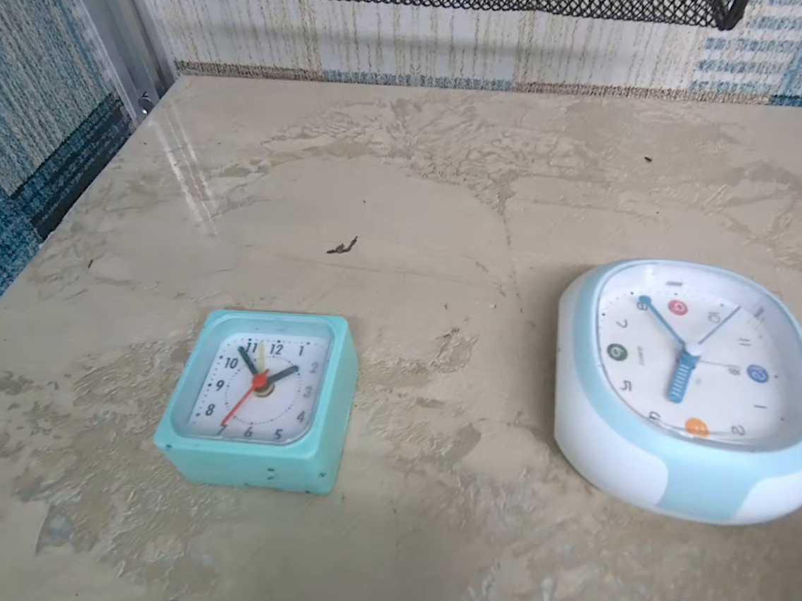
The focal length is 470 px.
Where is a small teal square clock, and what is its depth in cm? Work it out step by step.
Position in the image: (261, 402)
Edge pixels: (248, 485), (264, 312)
Span in the image = √((264 - 248)² + (485 - 312)²) = 174 px
True span ≈ 6.2 cm
Depth = focal length · true span / span in the image = 470 · 6.2 / 174 = 16.7 cm
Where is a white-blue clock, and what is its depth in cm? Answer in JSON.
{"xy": [693, 412], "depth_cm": 16.3}
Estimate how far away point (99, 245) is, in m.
0.26
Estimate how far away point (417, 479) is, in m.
0.18
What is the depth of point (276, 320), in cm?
18.7
